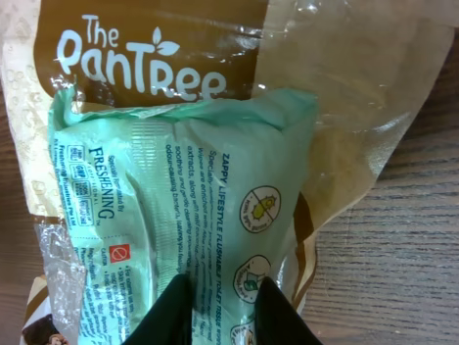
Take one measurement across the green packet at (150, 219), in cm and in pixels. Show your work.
Physical span ≈ 6.5 cm
Opposite edges: (66, 219), (291, 221)
Span in pixels = √((291 - 66)² + (221 - 219)²) = 225 px
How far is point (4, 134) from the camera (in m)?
0.18
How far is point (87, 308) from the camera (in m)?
0.10
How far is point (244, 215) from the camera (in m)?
0.08
